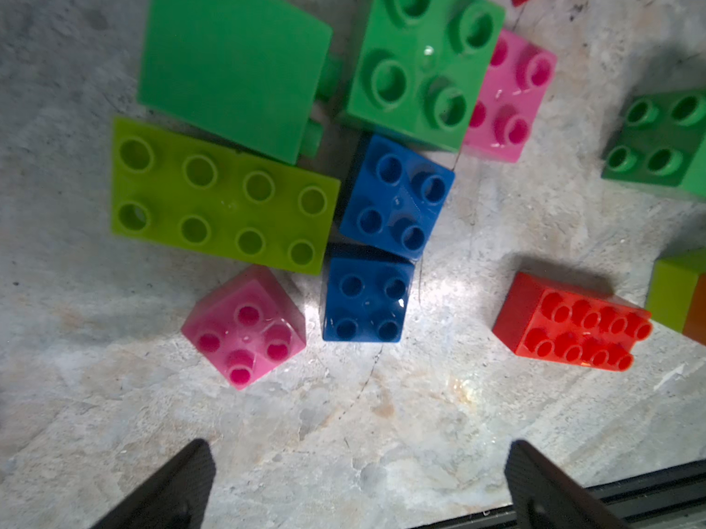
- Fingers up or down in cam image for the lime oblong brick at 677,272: up
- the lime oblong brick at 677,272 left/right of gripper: right
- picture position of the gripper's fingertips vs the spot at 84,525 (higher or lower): higher
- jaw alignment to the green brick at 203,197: left: 4.6 centimeters, up: 6.5 centimeters
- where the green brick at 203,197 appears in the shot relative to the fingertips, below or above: above
